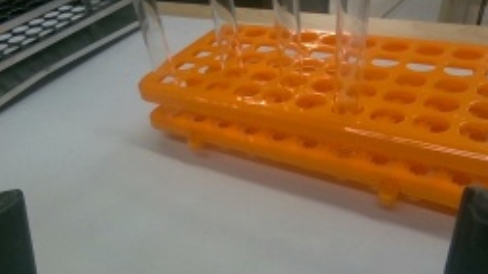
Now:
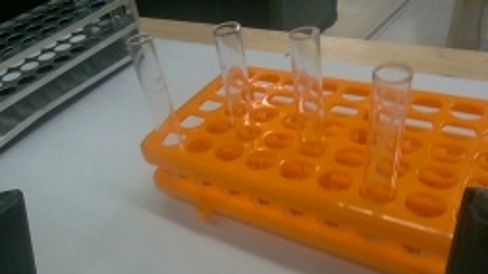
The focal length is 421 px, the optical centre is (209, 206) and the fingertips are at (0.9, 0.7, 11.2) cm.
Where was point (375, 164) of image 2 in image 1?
[346, 89]
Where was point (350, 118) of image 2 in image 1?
[325, 59]
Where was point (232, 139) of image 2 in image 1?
[222, 77]
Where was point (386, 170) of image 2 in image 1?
[355, 92]
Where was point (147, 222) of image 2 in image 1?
[143, 158]
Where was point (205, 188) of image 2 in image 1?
[197, 123]
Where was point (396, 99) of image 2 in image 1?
[355, 12]
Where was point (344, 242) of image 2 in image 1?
[319, 159]
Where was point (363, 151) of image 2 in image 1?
[336, 81]
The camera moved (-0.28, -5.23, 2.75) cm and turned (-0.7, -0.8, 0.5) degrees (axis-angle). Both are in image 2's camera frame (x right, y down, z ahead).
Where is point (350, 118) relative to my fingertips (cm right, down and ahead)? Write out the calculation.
In image 1: (325, 59)
Lens distortion: small
Corrected for the turn = (325, 59) rotated by (0.7, 0.8, -0.5) degrees = (331, 52)
Parallax in y = 52 - 118 = -66 px
Pixels from centre = 52 - 206 = -154 px
Depth = (focal length × move down - pixels from centre × move ahead) / parallax = (421 × (-5.23) - (-154) × 2.75) / (-66) = (-2201.83 - (-423.5)) / (-66) = -1778.33 / (-66) = 26.9 cm
Right of the camera = (x - centre x) × depth / focal length = (350 - 209) × 26.9 / 421 = 9.0 cm
Down from the camera = (y - centre y) × depth / focal length = (118 - 206) × 26.9 / 421 = -5.6 cm
Offset = (right, down, depth) - fingertips = (9.0, -5.6, 26.9) - (0.9, 0.7, 11.2) = (8.1, -6.3, 15.7) cm
If I closed now, would that point be between the fingertips? no
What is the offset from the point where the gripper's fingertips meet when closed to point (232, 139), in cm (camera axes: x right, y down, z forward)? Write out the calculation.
In image 1: (222, 77)
Lens distortion: small
Corrected for the turn = (222, 77) rotated by (0.7, 0.8, -0.5) degrees = (227, 71)
Parallax in y = 71 - 139 = -68 px
Pixels from centre = 71 - 206 = -135 px
Depth = (focal length × move down - pixels from centre × move ahead) / parallax = (421 × (-5.23) - (-135) × 2.75) / (-68) = (-2201.83 - (-371.25)) / (-68) = -1830.58 / (-68) = 26.9 cm
Right of the camera = (x - centre x) × depth / focal length = (232 - 209) × 26.9 / 421 = 1.5 cm
Down from the camera = (y - centre y) × depth / focal length = (139 - 206) × 26.9 / 421 = -4.3 cm
Offset = (right, down, depth) - fingertips = (1.5, -4.3, 26.9) - (0.9, 0.7, 11.2) = (0.6, -5.0, 15.7) cm
If I closed now, would that point be between the fingertips? no
